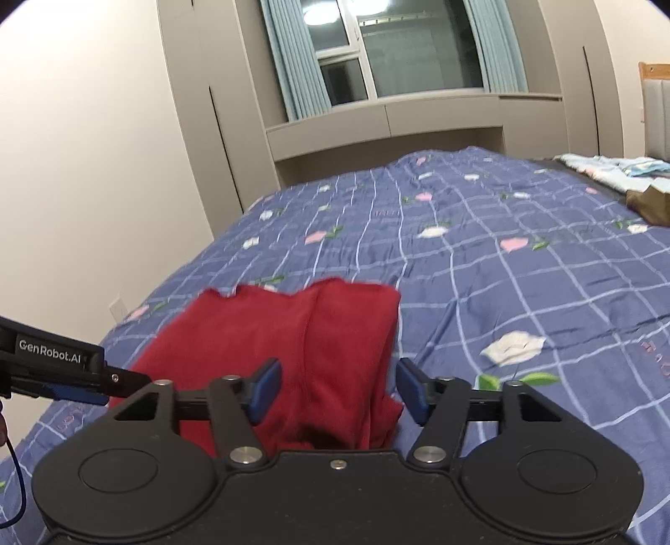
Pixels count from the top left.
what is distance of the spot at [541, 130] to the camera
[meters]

approximately 1.416 meters

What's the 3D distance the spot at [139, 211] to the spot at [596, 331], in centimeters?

approximately 170.1 centimeters

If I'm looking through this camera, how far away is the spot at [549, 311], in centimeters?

approximately 24.1 centimeters

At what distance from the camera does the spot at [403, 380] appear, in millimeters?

approximately 112 millimeters

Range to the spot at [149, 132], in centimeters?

approximately 135.4 centimeters

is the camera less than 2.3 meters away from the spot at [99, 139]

yep

